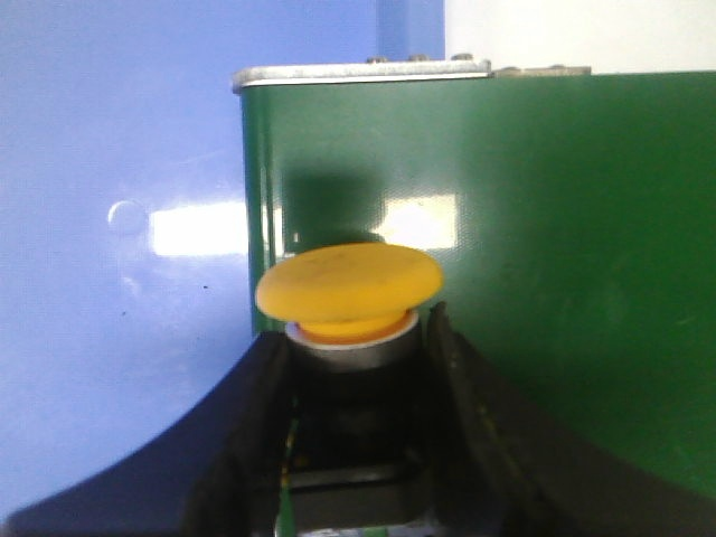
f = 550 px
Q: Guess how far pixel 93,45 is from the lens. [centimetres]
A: Maybe 23.3 centimetres.
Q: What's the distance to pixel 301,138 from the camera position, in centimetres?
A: That's 17.1 centimetres.
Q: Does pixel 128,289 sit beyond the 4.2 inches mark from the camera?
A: Yes
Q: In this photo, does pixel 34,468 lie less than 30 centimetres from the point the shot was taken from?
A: Yes
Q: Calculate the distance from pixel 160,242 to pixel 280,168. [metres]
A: It comes to 0.092 metres.
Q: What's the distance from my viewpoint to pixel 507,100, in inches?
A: Around 6.8 inches.
